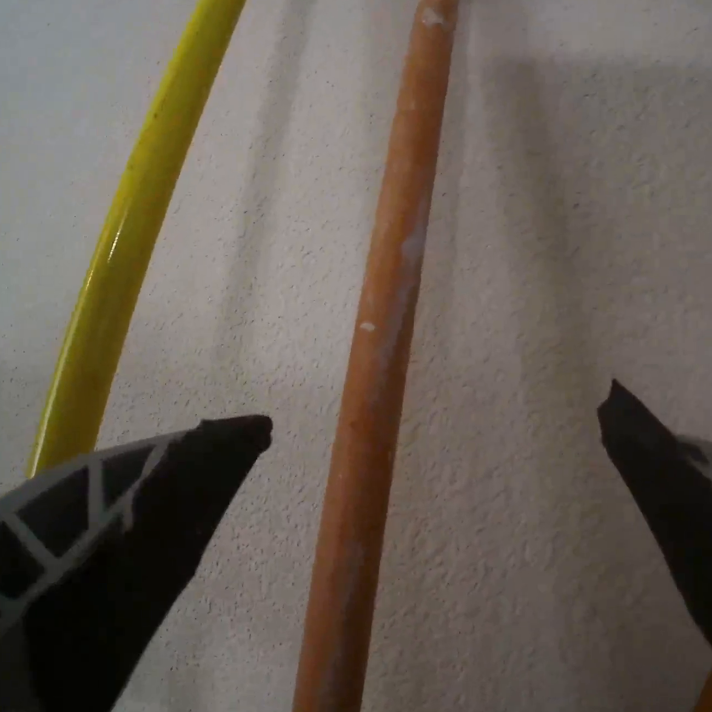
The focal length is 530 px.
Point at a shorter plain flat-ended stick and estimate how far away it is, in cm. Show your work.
Location: (369, 420)
Endpoints: (349, 355), (407, 363)
Span in pixels = √((407 − 349)² + (363 − 355)²) = 59 px
Physical span ≈ 2.3 cm
Distance from the camera = focal length × physical span / span in pixels = 530 × 2.3 / 59 = 20.7 cm
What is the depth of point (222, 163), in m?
0.344
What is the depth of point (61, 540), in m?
0.068
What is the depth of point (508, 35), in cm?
30.7
